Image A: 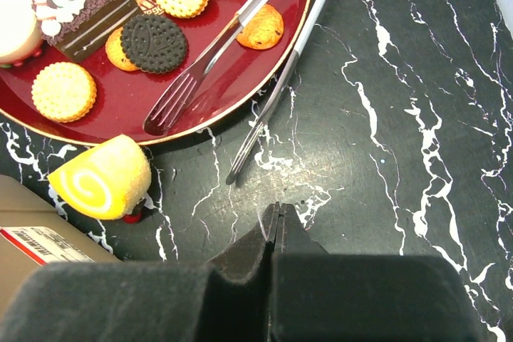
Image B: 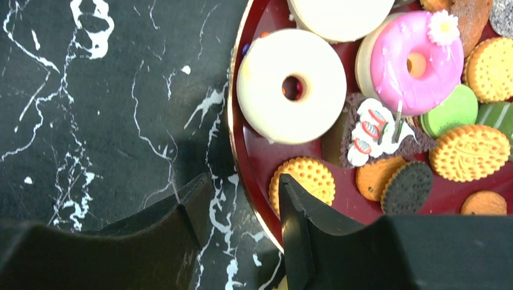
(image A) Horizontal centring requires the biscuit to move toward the right.
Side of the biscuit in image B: right.
